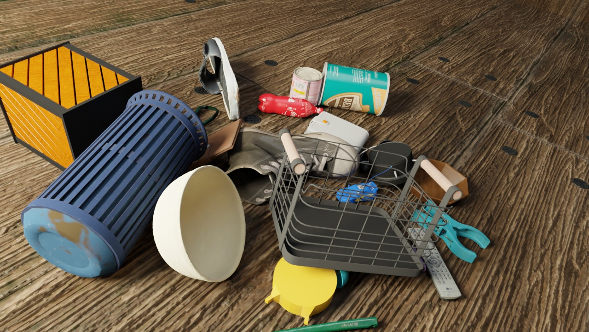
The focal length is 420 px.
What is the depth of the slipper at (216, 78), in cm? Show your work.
Edge pixels: (205, 41), (235, 120)
Actual span parallel to the image plane: about 18.3 cm
Span in the image = sqrt((235 - 205)^2 + (120 - 41)^2) = 85 px
Depth = focal length * actual span / span in the image = 420 * 18.3 / 85 = 90.4 cm
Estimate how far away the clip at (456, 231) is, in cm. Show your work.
Edge pixels: (415, 210), (475, 259)
Actual span parallel to the image plane: about 13.0 cm
Span in the image = sqrt((475 - 415)^2 + (259 - 210)^2) = 77 px
Depth = focal length * actual span / span in the image = 420 * 13.0 / 77 = 70.9 cm
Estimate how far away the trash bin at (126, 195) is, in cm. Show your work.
Edge pixels: (193, 110), (49, 261)
Actual span parallel to the image plane: about 28.7 cm
Span in the image = sqrt((193 - 49)^2 + (261 - 110)^2) = 209 px
Depth = focal length * actual span / span in the image = 420 * 28.7 / 209 = 57.7 cm
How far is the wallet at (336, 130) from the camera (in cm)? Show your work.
Edge pixels: (310, 120), (368, 139)
Actual span parallel to the image plane: about 12.2 cm
Span in the image = sqrt((368 - 310)^2 + (139 - 120)^2) = 61 px
Depth = focal length * actual span / span in the image = 420 * 12.2 / 61 = 84.0 cm
